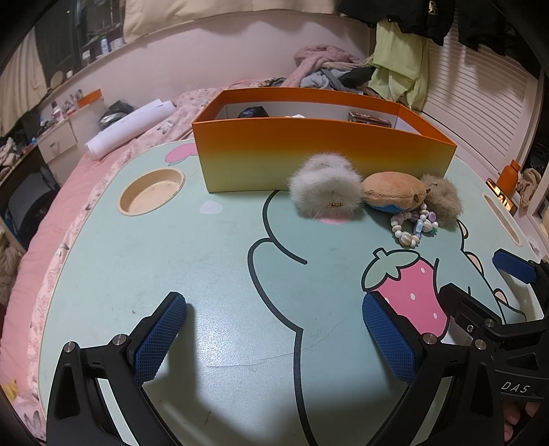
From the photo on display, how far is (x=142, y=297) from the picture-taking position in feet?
0.390

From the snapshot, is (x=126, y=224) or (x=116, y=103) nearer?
(x=126, y=224)

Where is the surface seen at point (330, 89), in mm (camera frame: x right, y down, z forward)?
(259, -623, 762)

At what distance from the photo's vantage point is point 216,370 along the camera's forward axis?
0.294ft

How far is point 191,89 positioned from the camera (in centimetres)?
99.7

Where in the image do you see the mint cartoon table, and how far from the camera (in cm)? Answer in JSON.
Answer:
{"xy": [213, 261], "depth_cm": 13.8}

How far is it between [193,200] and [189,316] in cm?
10.8

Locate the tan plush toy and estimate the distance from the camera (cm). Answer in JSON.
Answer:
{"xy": [395, 190], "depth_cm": 13.5}

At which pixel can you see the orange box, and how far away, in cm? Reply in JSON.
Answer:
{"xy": [320, 135], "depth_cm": 14.2}

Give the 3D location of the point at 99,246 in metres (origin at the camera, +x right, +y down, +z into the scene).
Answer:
(-0.164, 0.017, 0.150)

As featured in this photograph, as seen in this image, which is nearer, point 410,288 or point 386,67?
point 410,288

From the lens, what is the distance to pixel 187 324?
107 millimetres

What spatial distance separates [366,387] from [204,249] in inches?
5.35

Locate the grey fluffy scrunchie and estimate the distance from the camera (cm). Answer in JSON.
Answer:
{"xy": [325, 190], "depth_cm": 15.3}

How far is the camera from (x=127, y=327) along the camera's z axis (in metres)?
0.102

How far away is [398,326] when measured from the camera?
0.229 feet

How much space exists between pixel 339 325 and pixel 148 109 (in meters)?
1.218

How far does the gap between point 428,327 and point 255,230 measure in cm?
13.9

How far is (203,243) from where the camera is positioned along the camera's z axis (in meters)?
0.148

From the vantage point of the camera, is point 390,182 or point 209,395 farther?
point 390,182

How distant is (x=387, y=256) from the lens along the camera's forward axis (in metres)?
0.133
